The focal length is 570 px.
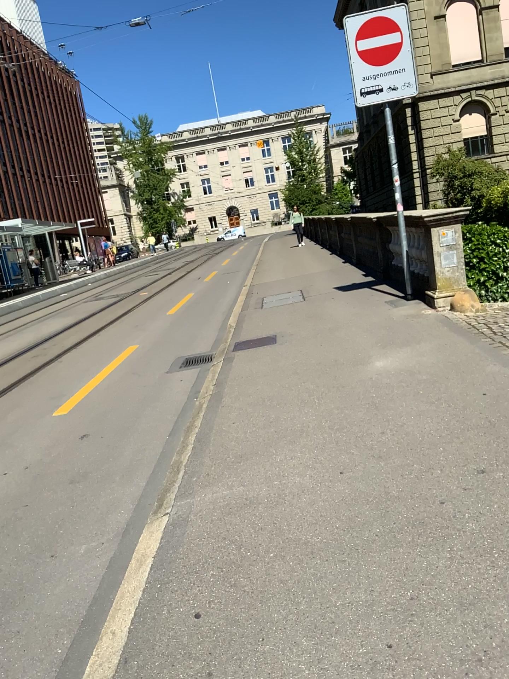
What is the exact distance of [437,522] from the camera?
7.88ft

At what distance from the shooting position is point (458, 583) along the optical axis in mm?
2023

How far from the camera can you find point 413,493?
2.66 m

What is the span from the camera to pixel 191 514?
2906 mm

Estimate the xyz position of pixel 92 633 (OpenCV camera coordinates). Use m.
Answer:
(-0.65, 1.18, 2.26)

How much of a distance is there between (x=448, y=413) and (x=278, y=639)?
77.8 inches

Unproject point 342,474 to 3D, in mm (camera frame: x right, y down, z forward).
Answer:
(455, 722, 2990)

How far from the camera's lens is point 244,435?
3736 mm

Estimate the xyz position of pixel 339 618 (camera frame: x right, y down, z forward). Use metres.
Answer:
(0.29, 0.97, 1.98)

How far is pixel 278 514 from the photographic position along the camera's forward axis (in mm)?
2738

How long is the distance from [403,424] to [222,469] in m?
1.12

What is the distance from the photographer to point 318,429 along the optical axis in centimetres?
360

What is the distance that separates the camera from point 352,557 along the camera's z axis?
2.30m

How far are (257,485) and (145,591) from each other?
0.88 meters

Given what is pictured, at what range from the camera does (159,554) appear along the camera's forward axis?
261 cm
